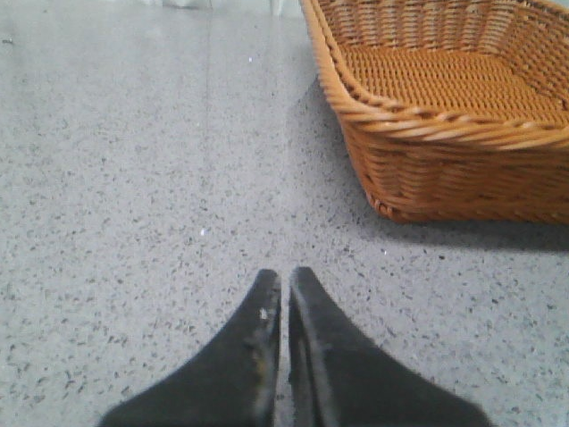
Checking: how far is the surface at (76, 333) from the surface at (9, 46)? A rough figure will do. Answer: 37 cm.
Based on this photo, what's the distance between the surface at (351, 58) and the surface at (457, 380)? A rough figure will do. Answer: 33 cm.
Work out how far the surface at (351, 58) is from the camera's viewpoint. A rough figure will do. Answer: 42 cm.
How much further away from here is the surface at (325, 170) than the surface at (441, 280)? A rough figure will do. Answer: 7 cm.
